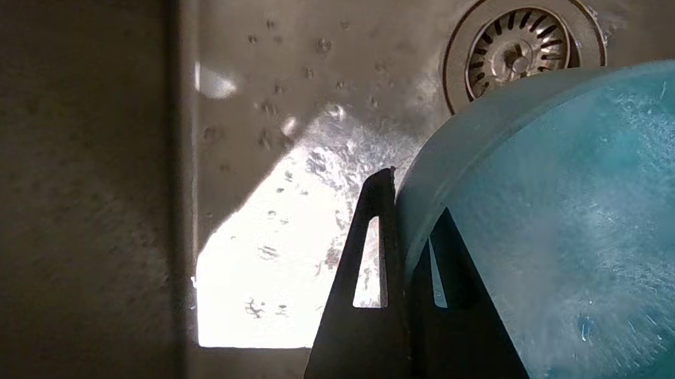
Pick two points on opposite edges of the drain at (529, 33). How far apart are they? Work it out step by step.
Physical size ≈ 11.1 cm
Edges: (444, 61), (591, 14)
Size in pixels = √((591 - 444)² + (61 - 14)²) = 154 px
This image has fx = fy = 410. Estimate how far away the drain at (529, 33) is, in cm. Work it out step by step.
Depth = focal length × physical size / size in pixels = 410 × 11.1 / 154 = 29.6 cm
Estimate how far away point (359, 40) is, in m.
0.279
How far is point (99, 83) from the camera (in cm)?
19.3
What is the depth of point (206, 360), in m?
0.312
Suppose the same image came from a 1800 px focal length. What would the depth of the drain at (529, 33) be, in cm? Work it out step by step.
Depth = focal length × physical size / size in pixels = 1800 × 11.1 / 154 = 129.7 cm
